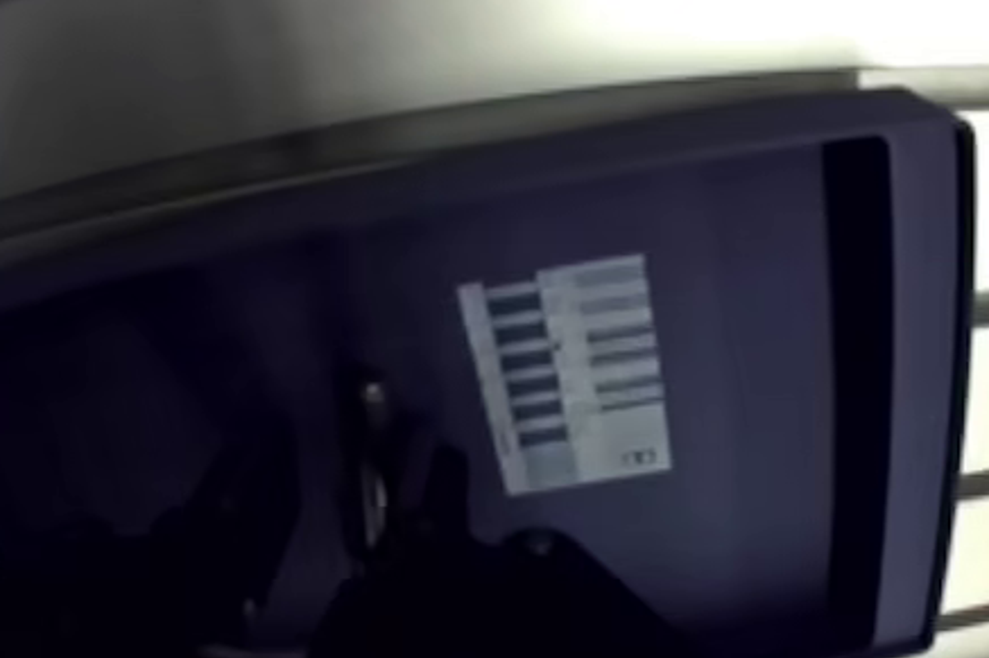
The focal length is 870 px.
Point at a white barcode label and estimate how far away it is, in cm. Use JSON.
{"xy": [555, 324], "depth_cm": 16.8}
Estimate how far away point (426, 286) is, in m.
0.16
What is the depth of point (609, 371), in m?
0.17
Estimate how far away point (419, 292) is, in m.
0.17
